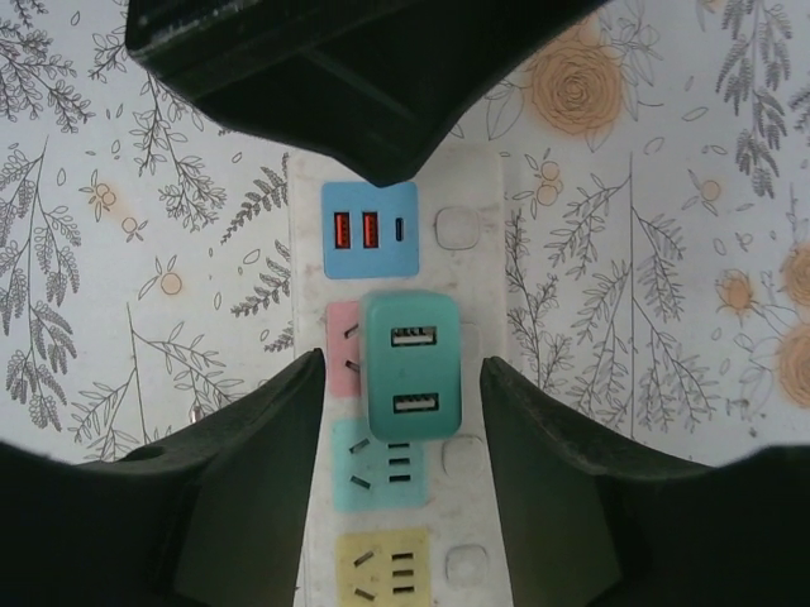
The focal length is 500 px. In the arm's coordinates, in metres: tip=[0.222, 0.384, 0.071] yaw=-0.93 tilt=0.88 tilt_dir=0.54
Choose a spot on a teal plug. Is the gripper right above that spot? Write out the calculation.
Teal plug: pixel (409, 328)
Spot straight below the gripper: (401, 365)
Offset right in the picture ≈ 0.000 m
Offset up in the picture ≈ 0.012 m
Picture right, in the arm's axes = (cos(yaw), sin(yaw)) = (cos(-0.93), sin(-0.93)) = (0.598, -0.802)
Picture up, in the arm's axes = (-sin(yaw), cos(yaw)) = (0.802, 0.598)
Move = offset right × picture right + offset up × picture up = 0.000 × (0.598, -0.802) + 0.012 × (0.802, 0.598) = (0.010, 0.007) m
New position = tip + move = (0.222, 0.384) + (0.010, 0.007) = (0.232, 0.391) m
Length of the move = √(0.010² + 0.007²) = 0.012 m
Lined up (within 0.02 m)? 0.012 < 0.02, so yes
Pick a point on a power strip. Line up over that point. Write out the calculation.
Power strip: pixel (403, 527)
Spot straight below the gripper: (401, 365)
Offset right in the picture ≈ 0.005 m
Offset up in the picture ≈ -0.064 m
Picture right, in the arm's axes = (cos(yaw), sin(yaw)) = (cos(-0.93), sin(-0.93)) = (0.598, -0.802)
Picture up, in the arm's axes = (-sin(yaw), cos(yaw)) = (0.802, 0.598)
Move = offset right × picture right + offset up × picture up = 0.005 × (0.598, -0.802) + (-0.064) × (0.802, 0.598) = (-0.048, -0.042) m
New position = tip + move = (0.222, 0.384) + (-0.048, -0.042) = (0.174, 0.342) m
Length of the move = √((-0.048)² + (-0.042)²) = 0.064 m
Lined up already (within 0.02 m)? 0.064 ≥ 0.02, so no
